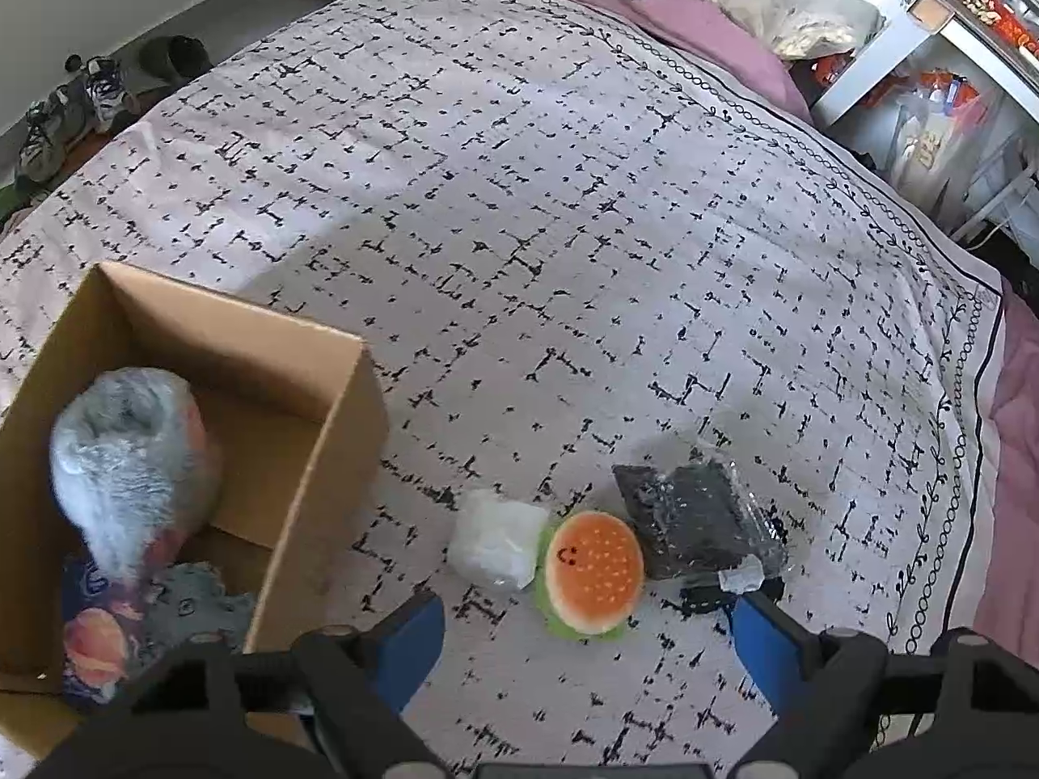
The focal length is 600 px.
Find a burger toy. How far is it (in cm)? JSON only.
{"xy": [594, 584], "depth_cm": 26.2}
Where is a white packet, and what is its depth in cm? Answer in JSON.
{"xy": [495, 538], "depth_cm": 26.0}
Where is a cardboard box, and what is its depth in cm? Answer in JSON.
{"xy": [315, 477], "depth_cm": 19.3}
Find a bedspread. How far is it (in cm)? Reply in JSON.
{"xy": [598, 243], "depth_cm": 38.7}
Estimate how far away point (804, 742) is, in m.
0.07
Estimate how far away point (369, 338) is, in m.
0.32
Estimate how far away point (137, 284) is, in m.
0.20
